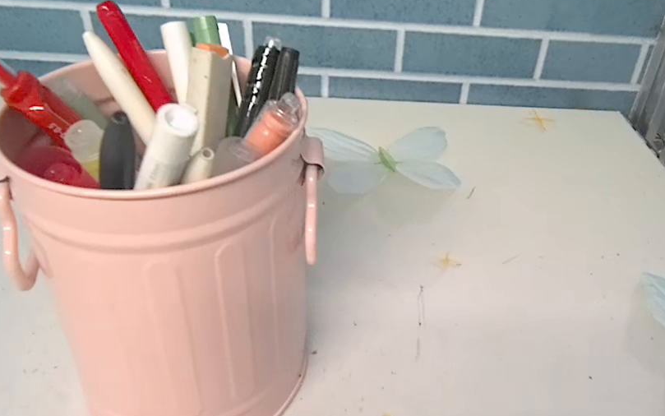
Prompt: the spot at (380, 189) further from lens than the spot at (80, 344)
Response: Yes

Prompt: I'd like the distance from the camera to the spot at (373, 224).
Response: It's 0.332 m away.

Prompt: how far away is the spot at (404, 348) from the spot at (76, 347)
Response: Approximately 0.138 m.

